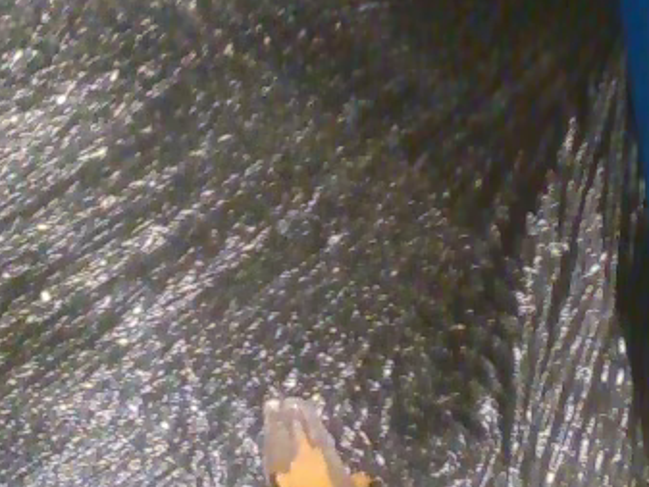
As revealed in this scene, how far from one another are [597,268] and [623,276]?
1.1cm

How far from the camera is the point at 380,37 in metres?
0.40

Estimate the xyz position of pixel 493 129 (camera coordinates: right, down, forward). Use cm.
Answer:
(5.9, -4.0, 41.3)

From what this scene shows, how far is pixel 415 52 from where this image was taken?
15.86 inches

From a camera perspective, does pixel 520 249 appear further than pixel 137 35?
Yes

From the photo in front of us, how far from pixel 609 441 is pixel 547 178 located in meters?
0.10

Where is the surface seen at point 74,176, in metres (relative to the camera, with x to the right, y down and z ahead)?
(-0.077, -0.021, 0.362)

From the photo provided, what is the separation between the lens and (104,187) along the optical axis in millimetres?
365

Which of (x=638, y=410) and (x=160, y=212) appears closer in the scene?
(x=160, y=212)

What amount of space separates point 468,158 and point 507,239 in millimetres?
31

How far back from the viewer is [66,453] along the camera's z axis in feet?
1.18

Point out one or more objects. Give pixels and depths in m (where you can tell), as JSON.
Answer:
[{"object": "black bubbly mat", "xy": [91, 208], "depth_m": 0.364}, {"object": "clear plug", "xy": [297, 434]}]

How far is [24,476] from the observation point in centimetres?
35.6

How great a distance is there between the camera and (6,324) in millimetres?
355

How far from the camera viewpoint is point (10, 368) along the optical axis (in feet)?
1.17

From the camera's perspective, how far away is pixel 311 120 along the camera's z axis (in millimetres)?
389

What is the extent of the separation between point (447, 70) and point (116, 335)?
145mm
